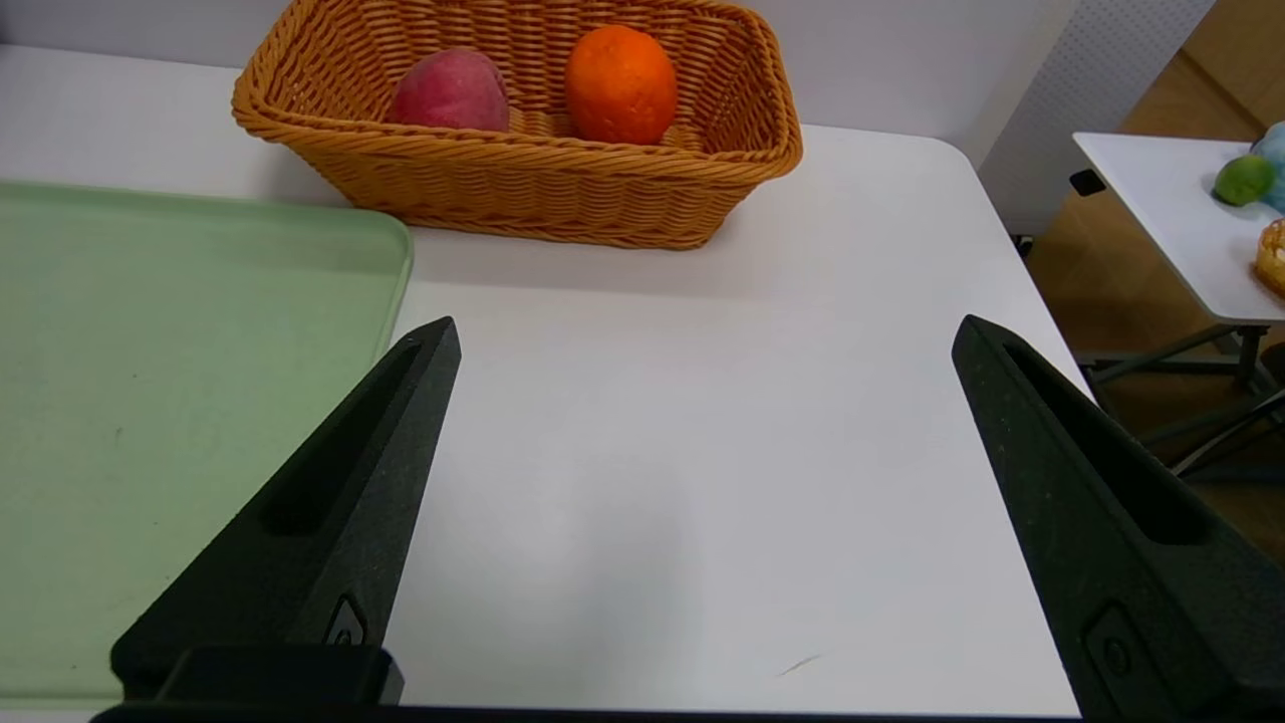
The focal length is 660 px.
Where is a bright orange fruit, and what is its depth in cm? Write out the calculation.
Position in the image: (622, 81)
Opposite edges: (565, 80), (675, 87)
Span in pixels = √((675 - 565)² + (87 - 80)²) = 110 px
True span ≈ 6.9 cm
Depth = focal length · true span / span in pixels = 660 · 6.9 / 110 = 41.4 cm
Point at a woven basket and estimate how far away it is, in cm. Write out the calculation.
Position in the image: (528, 182)
Opposite edges: (241, 124), (797, 124)
Span in pixels = 797 - 241 = 556 px
True span ≈ 28.3 cm
Depth = focal length · true span / span in pixels = 660 · 28.3 / 556 = 33.6 cm
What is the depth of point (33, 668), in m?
0.233
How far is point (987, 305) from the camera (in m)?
0.420
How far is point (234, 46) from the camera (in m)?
0.476
